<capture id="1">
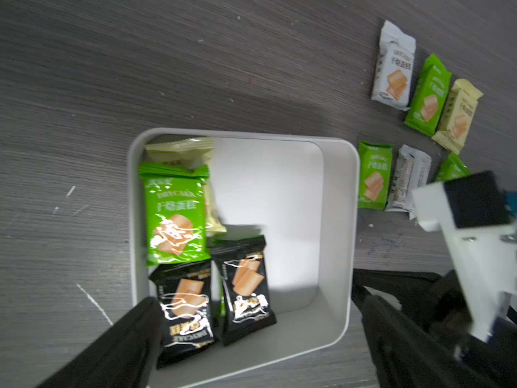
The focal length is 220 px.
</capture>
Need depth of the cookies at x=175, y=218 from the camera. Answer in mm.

Approx. 168 mm.

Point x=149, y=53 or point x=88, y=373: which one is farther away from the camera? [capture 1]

Point x=149, y=53.

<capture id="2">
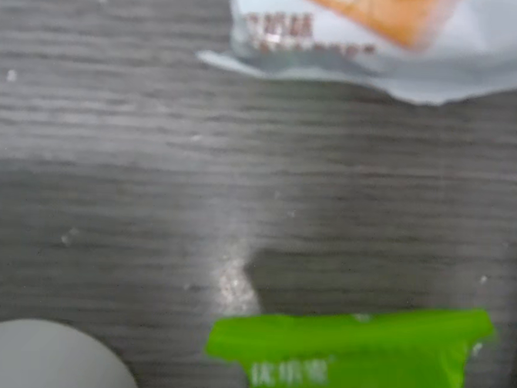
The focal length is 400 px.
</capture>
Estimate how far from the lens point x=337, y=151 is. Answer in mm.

Approx. 76 mm.

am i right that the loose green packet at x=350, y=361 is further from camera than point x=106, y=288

Nope.

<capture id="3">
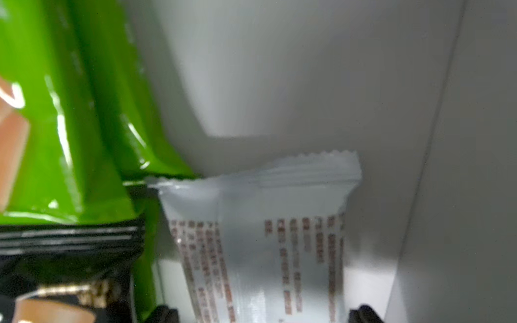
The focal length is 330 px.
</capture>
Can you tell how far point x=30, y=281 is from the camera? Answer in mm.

Approx. 83 mm.

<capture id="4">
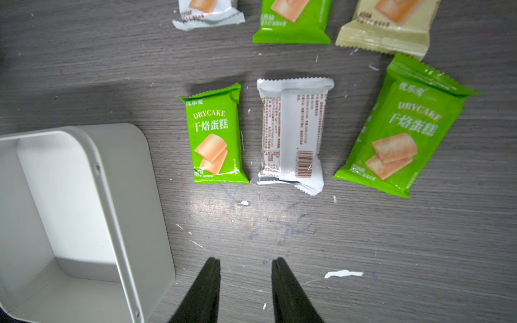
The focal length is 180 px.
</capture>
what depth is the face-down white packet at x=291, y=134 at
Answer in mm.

Approx. 139 mm.

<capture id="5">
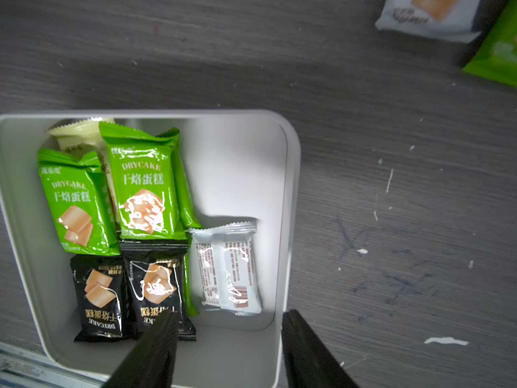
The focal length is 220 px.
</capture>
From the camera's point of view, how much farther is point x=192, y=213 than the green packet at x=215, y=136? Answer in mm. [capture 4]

Approx. 41 mm.

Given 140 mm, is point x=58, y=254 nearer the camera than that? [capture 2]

Yep.

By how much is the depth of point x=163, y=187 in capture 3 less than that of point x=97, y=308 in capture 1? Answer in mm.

107 mm.

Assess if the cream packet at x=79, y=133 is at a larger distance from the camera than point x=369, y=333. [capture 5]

Nope.

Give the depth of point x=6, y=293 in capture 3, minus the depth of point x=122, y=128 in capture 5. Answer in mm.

-51 mm.

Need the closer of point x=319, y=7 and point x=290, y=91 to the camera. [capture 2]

Point x=319, y=7.

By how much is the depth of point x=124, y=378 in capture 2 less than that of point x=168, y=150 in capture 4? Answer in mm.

72 mm.

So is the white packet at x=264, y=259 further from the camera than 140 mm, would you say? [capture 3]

Nope.

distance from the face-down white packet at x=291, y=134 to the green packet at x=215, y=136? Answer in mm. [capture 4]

Approx. 62 mm.

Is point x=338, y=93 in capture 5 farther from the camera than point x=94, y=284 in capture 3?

Yep.

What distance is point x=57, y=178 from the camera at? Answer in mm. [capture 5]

Approx. 139 mm.

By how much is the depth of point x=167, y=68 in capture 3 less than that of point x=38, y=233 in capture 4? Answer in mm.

152 mm.

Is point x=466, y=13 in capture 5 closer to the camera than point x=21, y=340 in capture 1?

Yep.

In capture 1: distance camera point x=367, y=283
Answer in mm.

Approx. 194 mm.

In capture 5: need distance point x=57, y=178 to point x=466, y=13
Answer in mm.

Approx. 264 mm.

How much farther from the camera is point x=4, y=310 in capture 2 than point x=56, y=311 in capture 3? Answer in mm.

25 mm.

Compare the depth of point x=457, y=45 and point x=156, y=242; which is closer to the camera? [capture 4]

Point x=457, y=45.

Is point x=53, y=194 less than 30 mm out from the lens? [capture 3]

Nope.

